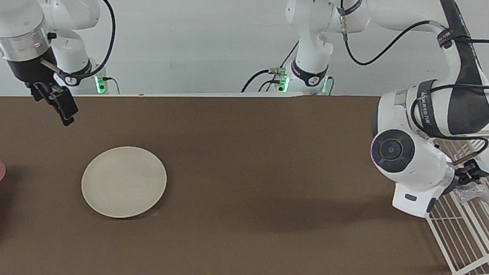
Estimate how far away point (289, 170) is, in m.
1.084
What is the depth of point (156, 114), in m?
1.203
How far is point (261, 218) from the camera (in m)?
0.994
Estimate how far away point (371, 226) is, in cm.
98.1
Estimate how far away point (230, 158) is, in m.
1.103
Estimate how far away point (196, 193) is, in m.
1.036
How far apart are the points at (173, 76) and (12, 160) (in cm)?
108.0
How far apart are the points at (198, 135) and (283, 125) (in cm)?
26.8
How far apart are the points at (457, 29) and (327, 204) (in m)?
0.512
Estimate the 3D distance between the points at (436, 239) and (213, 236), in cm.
55.5
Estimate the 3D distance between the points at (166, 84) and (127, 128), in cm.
91.6
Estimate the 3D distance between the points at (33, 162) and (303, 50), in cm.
90.9
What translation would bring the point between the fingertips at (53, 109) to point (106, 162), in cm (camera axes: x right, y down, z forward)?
3.1, 9.8, 31.7
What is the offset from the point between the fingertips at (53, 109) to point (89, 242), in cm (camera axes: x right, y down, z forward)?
2.0, 29.9, 19.0
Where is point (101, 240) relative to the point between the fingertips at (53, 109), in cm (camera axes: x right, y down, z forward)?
4.7, 29.4, 19.4
